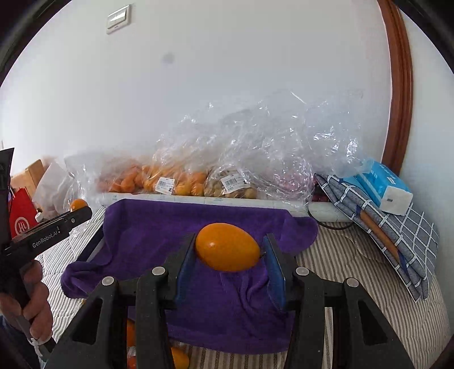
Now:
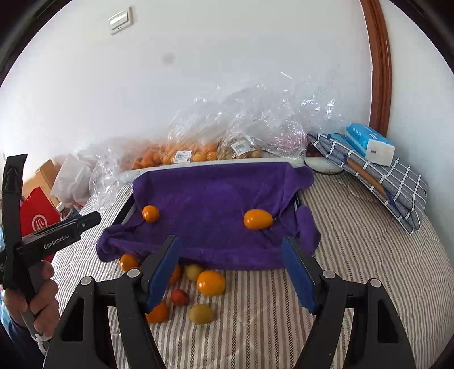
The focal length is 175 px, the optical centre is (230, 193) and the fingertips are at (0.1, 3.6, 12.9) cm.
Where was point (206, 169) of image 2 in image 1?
[188, 207]
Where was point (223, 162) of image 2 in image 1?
[208, 202]
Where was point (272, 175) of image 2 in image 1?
[268, 223]
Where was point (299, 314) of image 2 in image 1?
out of view
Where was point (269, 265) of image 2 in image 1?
[243, 352]
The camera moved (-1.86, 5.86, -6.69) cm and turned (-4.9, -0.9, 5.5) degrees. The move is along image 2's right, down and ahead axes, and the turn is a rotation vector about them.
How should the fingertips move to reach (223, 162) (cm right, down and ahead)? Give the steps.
In image 1: (208, 202)
Lens distortion: small
Without the rotation = (208, 202) rotated by (4.9, 0.9, -5.5) degrees = (211, 189)
Shift in y = 189 − 162 = 27 px
Pixels from centre = 189 − 193 = -4 px
Depth = (focal length × move down − pixels from centre × move ahead) / shift = (175 × 5.86 − (-4) × (-6.69)) / 27 = (1025.5 − 26.76) / 27 = 998.74 / 27 = 37.0 cm
Right of the camera = (x − centre x) × depth / focal length = (223 − 230) × 37.0 / 175 = -1.5 cm
Down from the camera = (y − centre y) × depth / focal length = (162 − 193) × 37.0 / 175 = -6.6 cm
From the fingertips = (right, down, depth) − fingertips = (-1.5, -6.6, 37.0) − (0.1, 3.6, 12.9) = (-1.6, -10.2, 24.1) cm
Between the fingers? no
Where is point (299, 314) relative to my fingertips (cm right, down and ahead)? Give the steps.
In image 1: out of view, so can't triangulate
Estimated depth ≈ 16.0 cm
Right of the camera ≈ 8.2 cm
Down from the camera ≈ 14.4 cm
From the fingertips = (right, down, depth) − fingertips = (8.2, 14.4, 16.0) − (0.1, 3.6, 12.9) = (8.1, 10.8, 3.1) cm
Between the fingers? no
